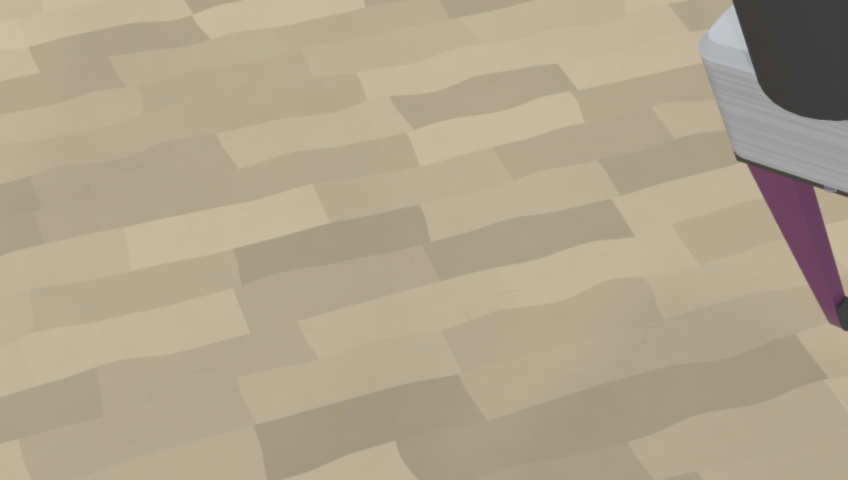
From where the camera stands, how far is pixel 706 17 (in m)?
0.98

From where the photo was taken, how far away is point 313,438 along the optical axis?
0.72 meters

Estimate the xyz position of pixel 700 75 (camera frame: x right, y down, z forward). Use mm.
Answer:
(173, -103, 938)

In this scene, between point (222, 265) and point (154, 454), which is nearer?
point (154, 454)

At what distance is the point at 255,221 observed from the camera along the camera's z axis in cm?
83.7

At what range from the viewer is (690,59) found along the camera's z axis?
95.1 centimetres

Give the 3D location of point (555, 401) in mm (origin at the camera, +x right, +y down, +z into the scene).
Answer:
(65, 80, 739)

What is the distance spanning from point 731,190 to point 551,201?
0.10 metres

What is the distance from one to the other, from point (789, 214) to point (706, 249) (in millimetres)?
248

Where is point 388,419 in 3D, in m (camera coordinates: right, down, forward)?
(-0.017, 0.088, 0.731)

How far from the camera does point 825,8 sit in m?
0.43

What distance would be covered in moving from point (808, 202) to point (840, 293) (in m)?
0.06

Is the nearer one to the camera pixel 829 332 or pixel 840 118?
pixel 840 118

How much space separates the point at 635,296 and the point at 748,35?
34.6 centimetres

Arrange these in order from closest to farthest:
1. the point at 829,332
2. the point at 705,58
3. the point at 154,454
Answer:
1. the point at 705,58
2. the point at 154,454
3. the point at 829,332

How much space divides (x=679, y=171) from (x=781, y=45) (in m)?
0.42

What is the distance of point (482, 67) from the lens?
944 millimetres

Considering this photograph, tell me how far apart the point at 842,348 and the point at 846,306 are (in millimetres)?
170

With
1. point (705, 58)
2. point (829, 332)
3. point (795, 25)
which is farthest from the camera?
point (829, 332)

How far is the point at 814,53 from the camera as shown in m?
0.44

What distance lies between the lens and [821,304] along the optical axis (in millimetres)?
609

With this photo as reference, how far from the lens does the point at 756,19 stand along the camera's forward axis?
1.466 feet
